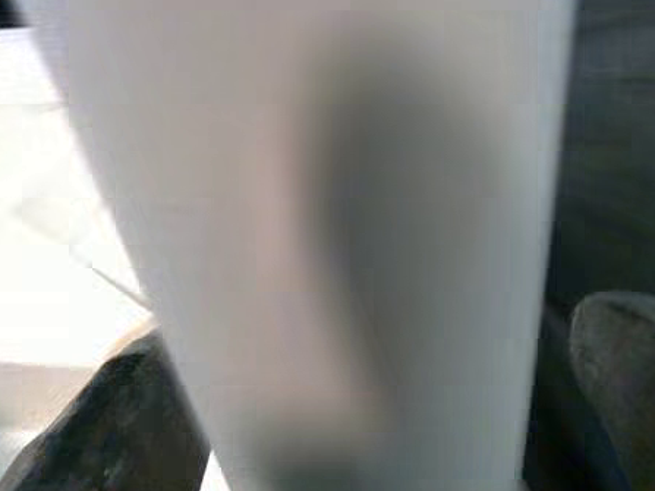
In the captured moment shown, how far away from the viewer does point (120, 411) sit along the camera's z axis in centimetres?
7.1

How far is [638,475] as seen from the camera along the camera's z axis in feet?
0.255

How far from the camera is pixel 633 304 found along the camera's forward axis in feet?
0.290

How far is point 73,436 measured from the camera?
66 millimetres

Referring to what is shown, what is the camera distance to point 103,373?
0.263 feet

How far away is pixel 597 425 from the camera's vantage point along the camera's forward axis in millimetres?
77

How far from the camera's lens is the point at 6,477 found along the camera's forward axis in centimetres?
7.0

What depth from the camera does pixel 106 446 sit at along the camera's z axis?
65 mm
